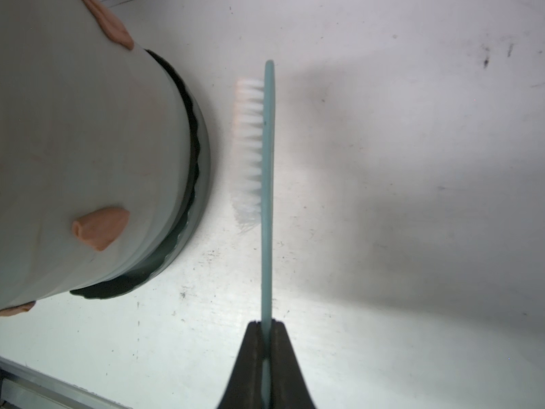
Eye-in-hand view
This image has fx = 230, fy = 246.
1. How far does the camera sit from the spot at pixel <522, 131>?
The z-distance from the camera to the spot at pixel <522, 131> is 15.1cm.
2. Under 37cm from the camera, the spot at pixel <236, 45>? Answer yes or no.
Yes
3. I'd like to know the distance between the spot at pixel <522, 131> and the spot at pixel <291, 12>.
The Euclidean distance from the spot at pixel <522, 131> to the spot at pixel <291, 12> measures 18.1cm.
